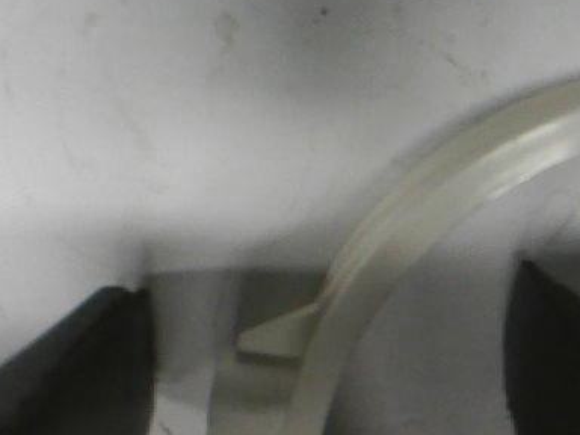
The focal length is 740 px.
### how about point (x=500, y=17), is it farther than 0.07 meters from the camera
Yes

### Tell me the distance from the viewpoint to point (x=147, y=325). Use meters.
0.118 meters

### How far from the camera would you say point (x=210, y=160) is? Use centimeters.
11.5 centimeters

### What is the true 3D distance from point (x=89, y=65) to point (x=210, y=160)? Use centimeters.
2.3 centimeters

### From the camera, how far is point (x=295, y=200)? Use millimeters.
116 millimeters

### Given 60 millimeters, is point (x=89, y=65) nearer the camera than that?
No

